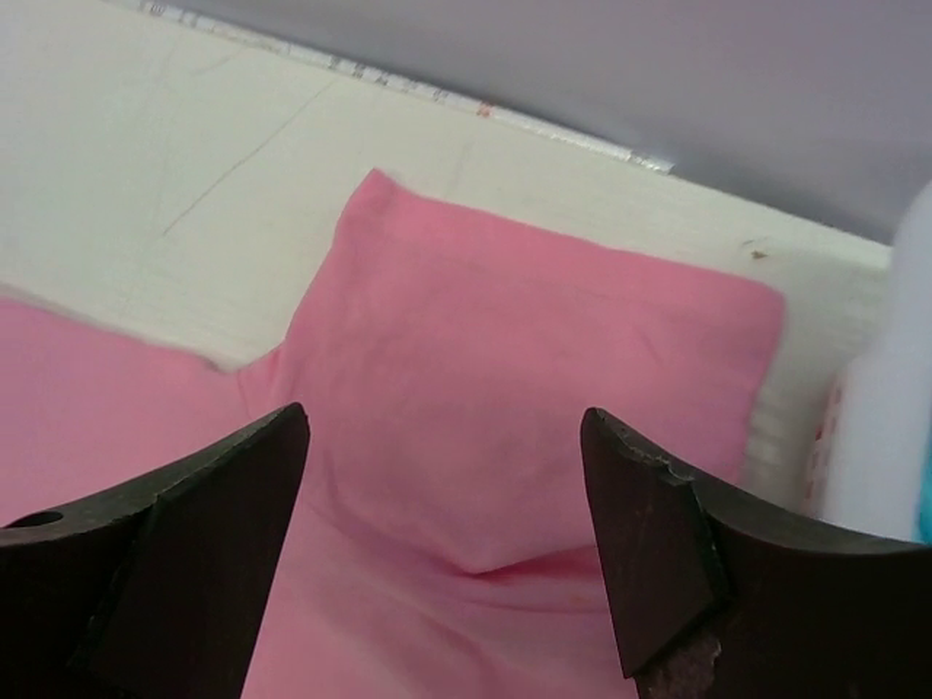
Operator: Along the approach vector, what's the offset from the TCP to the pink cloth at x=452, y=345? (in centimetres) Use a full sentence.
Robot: The approach depth from the fingertips to the pink cloth at x=452, y=345 is about 6.8 centimetres.
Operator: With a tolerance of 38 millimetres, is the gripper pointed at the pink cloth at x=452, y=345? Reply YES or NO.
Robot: NO.
